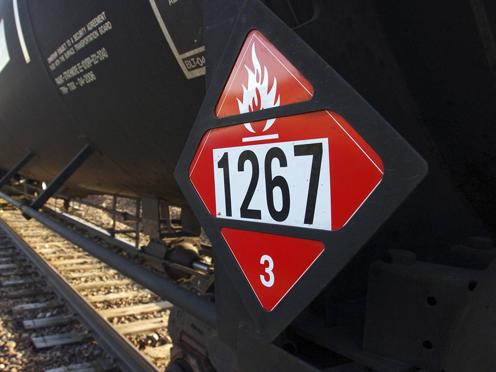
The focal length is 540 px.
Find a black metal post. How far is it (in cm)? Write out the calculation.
Pixel: (62, 177)
Edge pixels: (33, 208), (91, 146)
Span in the image = √((91 - 33)² + (208 - 146)²) = 85 px
Physical span ≈ 63.8 cm
Depth = focal length · physical span / span in the image = 540 · 63.8 / 85 = 405.3 cm
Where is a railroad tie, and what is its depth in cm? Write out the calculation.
Pixel: (135, 309)
Edge pixels: (99, 314), (171, 304)
Span in the image = √((171 - 99)² + (314 - 304)²) = 73 px
Physical span ≈ 66.5 cm
Depth = focal length · physical span / span in the image = 540 · 66.5 / 73 = 491.9 cm
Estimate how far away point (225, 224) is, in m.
1.858
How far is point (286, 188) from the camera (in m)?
1.632
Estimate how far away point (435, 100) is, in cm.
188.7
